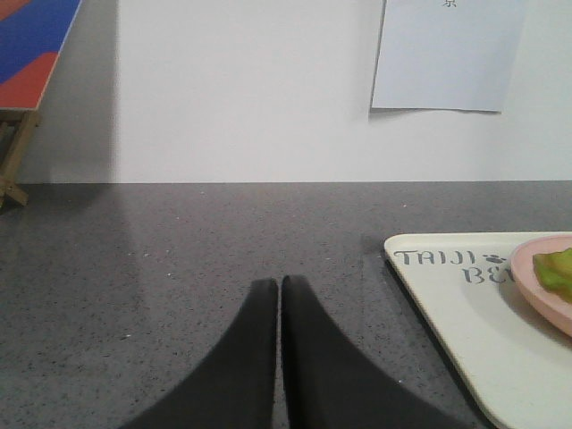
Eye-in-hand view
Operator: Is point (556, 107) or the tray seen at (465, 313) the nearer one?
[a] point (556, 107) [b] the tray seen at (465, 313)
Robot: [b] the tray seen at (465, 313)
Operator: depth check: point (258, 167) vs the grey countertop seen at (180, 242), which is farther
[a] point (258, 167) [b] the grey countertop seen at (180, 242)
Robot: [a] point (258, 167)
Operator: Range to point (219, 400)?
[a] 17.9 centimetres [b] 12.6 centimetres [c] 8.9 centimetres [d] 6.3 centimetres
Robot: [d] 6.3 centimetres
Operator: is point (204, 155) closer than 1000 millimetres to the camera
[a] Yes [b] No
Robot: [a] Yes
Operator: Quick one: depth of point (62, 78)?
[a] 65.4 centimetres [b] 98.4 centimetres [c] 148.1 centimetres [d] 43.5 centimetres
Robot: [a] 65.4 centimetres
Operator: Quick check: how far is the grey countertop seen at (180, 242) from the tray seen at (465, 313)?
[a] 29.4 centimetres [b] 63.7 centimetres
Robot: [a] 29.4 centimetres
